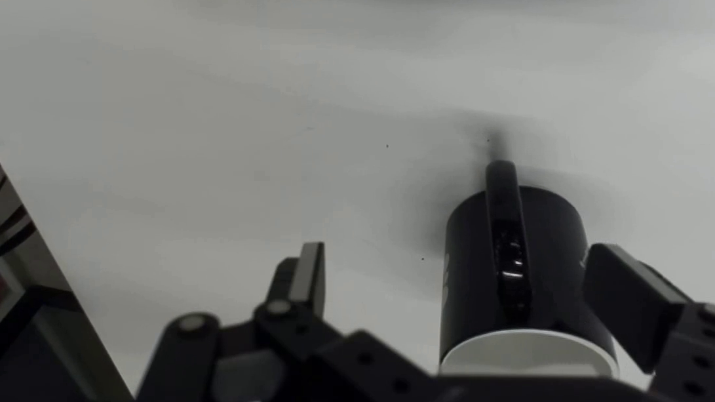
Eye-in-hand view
Need depth of pixel <124, 148> from the camera. [centimetres]
Answer: roughly 32.0 cm
distance camera pixel <108, 44>
[centimetres]
Answer: roughly 26.9 cm
Which object, pixel <364, 351> or pixel <25, 147>, has more distance to the camera?
Answer: pixel <25, 147>
Quick one: pixel <36, 148> or pixel <430, 378>, which is farther out from the camera?
Answer: pixel <36, 148>
Estimate the distance between the camera and pixel <445, 29>. [centimetres]
Answer: roughly 23.2 cm
Report the point-to-point distance between pixel <445, 29> and pixel <25, 147>. [centimetres]
Answer: roughly 29.3 cm
